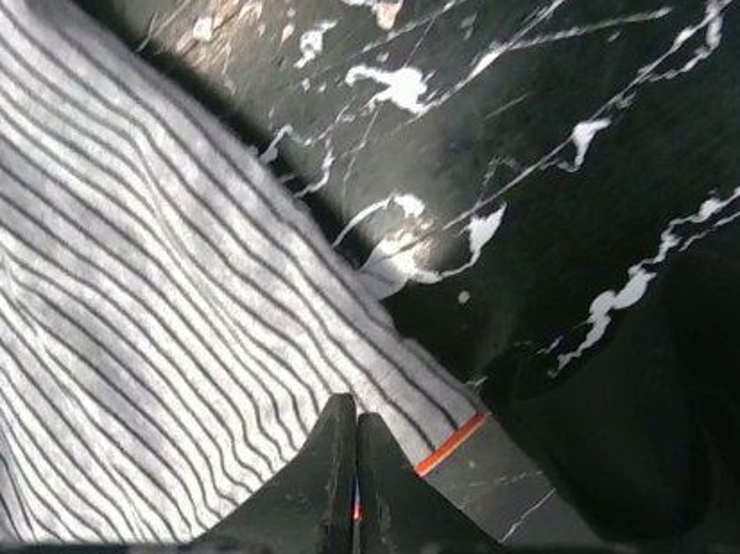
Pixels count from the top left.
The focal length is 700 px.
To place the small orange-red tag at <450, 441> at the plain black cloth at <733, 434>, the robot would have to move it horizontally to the right in the image.
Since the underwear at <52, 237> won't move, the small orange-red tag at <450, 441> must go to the left in the image to meet it.
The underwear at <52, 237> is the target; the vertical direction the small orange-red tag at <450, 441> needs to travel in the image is up.
